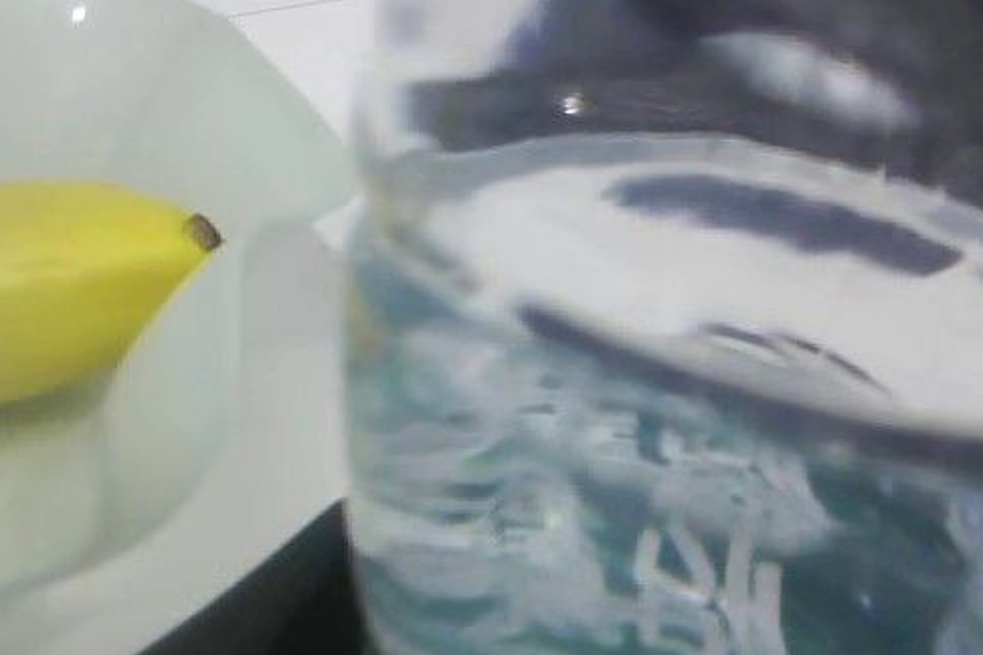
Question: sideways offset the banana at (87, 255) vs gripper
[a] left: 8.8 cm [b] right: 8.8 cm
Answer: [a] left: 8.8 cm

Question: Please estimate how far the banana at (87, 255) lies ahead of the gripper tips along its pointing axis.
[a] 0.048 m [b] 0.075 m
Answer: [a] 0.048 m

